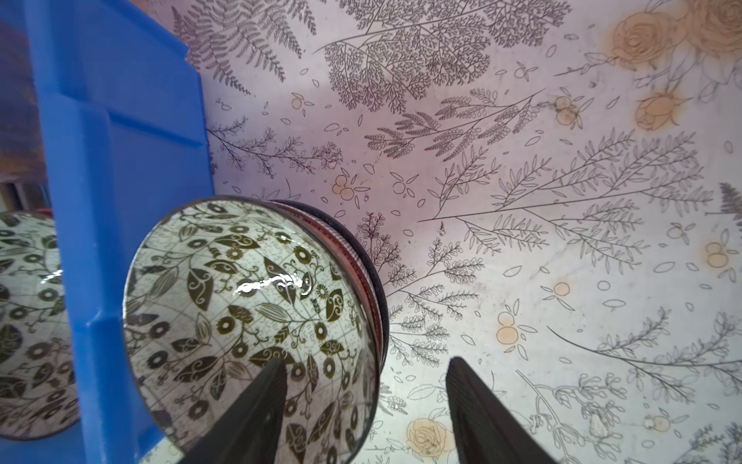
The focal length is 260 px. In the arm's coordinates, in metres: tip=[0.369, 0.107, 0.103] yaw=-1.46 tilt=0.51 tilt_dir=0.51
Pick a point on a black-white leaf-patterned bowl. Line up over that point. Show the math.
Black-white leaf-patterned bowl: at (253, 284)
Spot straight below the gripper: (391, 303)
Error right in the image ≈ -0.073 m
Error up in the image ≈ 0.020 m
Image right, in the arm's axes = (cos(yaw), sin(yaw)) = (cos(-1.46), sin(-1.46)) = (0.111, -0.994)
Image up, in the arm's axes = (-sin(yaw), cos(yaw)) = (0.994, 0.111)
Move = error right × image right + error up × image up = -0.073 × (0.111, -0.994) + 0.020 × (0.994, 0.111) = (0.012, 0.075) m
Target = tip + move = (0.369, 0.107) + (0.012, 0.075) = (0.381, 0.182) m
Length of the move = √(0.012² + 0.075²) = 0.076 m
Lined up before the move (within 0.02 m)? 0.076 ≥ 0.02, so no
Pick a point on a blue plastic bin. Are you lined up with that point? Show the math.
Blue plastic bin: at (117, 81)
Spot straight below the gripper: (391, 303)
Error right in the image ≈ -0.134 m
Error up in the image ≈ 0.122 m
Image right, in the arm's axes = (cos(yaw), sin(yaw)) = (cos(-1.46), sin(-1.46)) = (0.111, -0.994)
Image up, in the arm's axes = (-sin(yaw), cos(yaw)) = (0.994, 0.111)
Move = error right × image right + error up × image up = -0.134 × (0.111, -0.994) + 0.122 × (0.994, 0.111) = (0.106, 0.147) m
Target = tip + move = (0.369, 0.107) + (0.106, 0.147) = (0.475, 0.254) m
Length of the move = √(0.106² + 0.147²) = 0.181 m
Lined up (within 0.02 m)? 0.181 ≥ 0.02, so no
